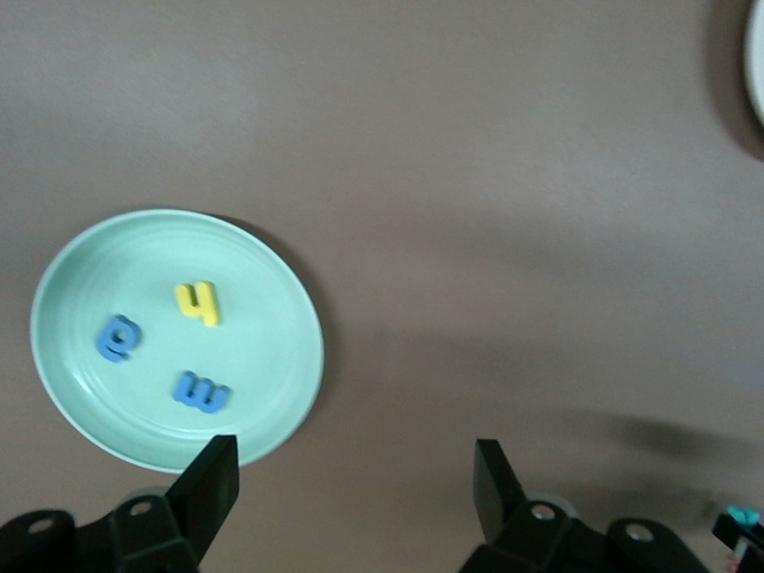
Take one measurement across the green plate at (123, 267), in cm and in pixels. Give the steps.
Actual size ≈ 19.7 cm
Edges: (35, 356), (317, 322)
Size in pixels = √((317 - 35)² + (356 - 322)²) = 284 px
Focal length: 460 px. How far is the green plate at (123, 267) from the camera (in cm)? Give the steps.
Distance = focal length · actual size / size in pixels = 460 · 19.7 / 284 = 31.9 cm
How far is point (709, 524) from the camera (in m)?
0.441
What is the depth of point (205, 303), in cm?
33.5
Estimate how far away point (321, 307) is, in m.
0.353
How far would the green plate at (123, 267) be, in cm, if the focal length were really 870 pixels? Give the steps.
Distance = focal length · actual size / size in pixels = 870 · 19.7 / 284 = 60.3 cm
